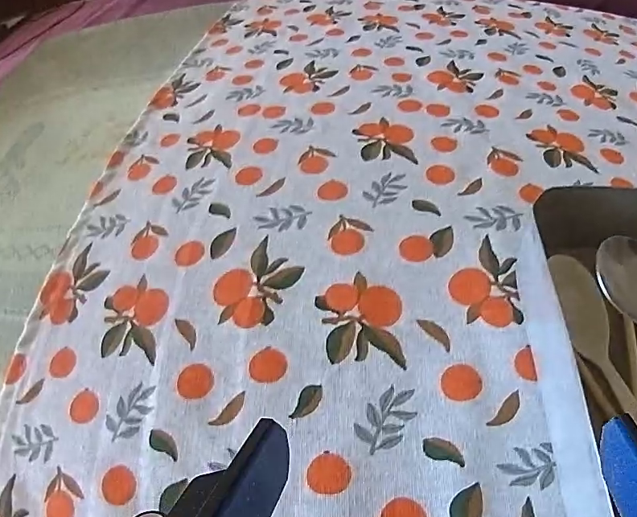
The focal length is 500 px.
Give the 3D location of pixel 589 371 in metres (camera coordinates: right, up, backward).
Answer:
(0.137, -0.058, -0.221)

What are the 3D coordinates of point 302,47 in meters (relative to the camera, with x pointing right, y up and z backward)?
(-0.027, 0.227, -0.505)

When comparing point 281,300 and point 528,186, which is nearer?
point 281,300

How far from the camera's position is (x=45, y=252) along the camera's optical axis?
34.4 cm

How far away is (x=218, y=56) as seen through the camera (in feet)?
1.700

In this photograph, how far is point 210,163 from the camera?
0.382m

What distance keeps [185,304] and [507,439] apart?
197mm

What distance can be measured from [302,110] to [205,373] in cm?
24.8

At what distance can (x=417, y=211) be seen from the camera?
0.319 m

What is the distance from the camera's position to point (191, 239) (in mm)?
329

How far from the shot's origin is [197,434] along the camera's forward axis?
0.237 m

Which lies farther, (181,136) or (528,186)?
(181,136)

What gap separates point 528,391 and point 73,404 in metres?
0.254

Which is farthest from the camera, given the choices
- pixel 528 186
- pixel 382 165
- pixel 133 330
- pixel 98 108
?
pixel 98 108

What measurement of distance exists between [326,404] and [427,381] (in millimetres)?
53

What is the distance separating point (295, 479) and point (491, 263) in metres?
0.169

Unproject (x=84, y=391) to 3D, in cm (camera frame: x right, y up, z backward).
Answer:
(-14.2, -7.2, -26.1)

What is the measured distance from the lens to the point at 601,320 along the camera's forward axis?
0.763 ft

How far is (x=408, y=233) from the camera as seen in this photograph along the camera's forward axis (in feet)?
1.010

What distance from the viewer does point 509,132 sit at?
0.371m

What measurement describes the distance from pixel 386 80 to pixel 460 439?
0.338m

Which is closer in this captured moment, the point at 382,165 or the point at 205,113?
the point at 382,165

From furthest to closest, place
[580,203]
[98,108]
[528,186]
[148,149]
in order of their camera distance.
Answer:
[98,108] > [148,149] > [528,186] > [580,203]
